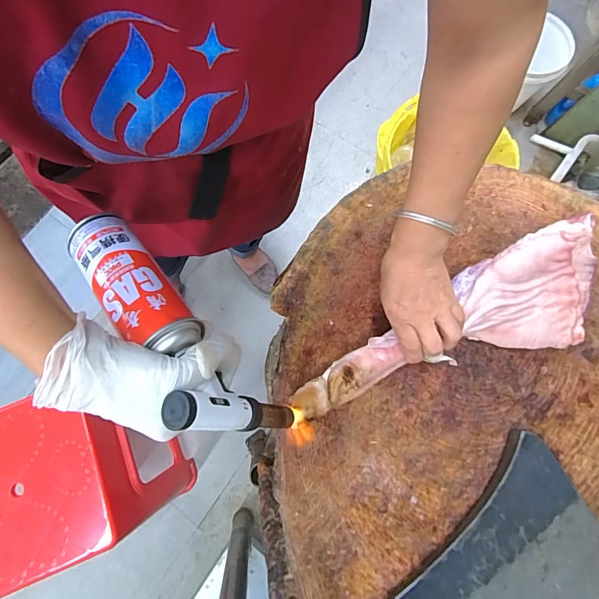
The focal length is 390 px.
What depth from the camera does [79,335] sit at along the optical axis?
269 millimetres

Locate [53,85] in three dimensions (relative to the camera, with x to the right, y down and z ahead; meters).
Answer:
(-0.136, -0.118, 0.190)

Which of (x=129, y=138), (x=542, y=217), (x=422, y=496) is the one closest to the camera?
(x=129, y=138)

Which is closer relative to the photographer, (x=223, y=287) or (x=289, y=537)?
(x=289, y=537)

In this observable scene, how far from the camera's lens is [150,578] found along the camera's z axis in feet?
3.95

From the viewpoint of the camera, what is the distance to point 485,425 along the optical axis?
57.0 centimetres

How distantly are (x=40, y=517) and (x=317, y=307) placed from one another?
64.1 centimetres

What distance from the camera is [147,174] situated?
363 millimetres

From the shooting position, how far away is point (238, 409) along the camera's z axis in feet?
1.14

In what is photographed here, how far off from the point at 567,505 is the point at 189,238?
59.1 centimetres

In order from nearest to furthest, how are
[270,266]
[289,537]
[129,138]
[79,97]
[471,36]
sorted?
[79,97], [129,138], [471,36], [289,537], [270,266]

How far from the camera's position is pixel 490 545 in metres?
0.52

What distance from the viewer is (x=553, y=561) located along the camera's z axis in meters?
0.53

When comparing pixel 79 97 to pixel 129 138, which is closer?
pixel 79 97

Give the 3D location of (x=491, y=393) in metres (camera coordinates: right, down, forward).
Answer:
(0.250, 0.120, 0.579)

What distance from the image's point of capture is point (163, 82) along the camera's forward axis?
0.22 m

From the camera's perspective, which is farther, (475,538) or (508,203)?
(508,203)

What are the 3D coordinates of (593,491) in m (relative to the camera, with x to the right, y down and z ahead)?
(0.356, 0.231, 0.566)

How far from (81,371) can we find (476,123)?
1.229 ft

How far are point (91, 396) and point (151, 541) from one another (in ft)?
3.86

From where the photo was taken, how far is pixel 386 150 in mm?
1009

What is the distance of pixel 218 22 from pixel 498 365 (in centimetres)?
55.2

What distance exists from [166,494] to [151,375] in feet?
2.84
